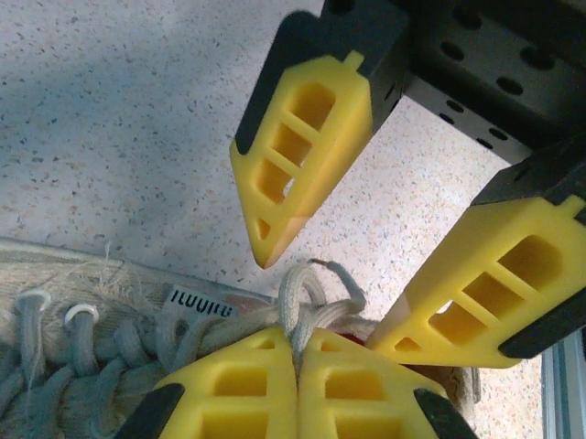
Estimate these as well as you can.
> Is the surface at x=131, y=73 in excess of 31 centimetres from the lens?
Nope
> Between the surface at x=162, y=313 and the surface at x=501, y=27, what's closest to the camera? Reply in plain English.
Of the surface at x=162, y=313 and the surface at x=501, y=27, nearest the camera position is the surface at x=501, y=27.
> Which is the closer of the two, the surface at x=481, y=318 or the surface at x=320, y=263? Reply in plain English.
For the surface at x=481, y=318 versus the surface at x=320, y=263, closer to the camera is the surface at x=481, y=318.
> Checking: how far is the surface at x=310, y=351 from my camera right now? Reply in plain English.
From the lens, the surface at x=310, y=351 is about 7.7 centimetres away.
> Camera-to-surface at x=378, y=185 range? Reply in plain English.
In this image, the depth of the surface at x=378, y=185 is roughly 29.4 centimetres.
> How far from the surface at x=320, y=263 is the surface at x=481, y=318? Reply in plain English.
The surface at x=320, y=263 lies at a distance from the surface at x=481, y=318 of about 14.0 centimetres.
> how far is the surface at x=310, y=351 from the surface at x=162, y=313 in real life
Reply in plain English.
The surface at x=162, y=313 and the surface at x=310, y=351 are 6.6 centimetres apart.
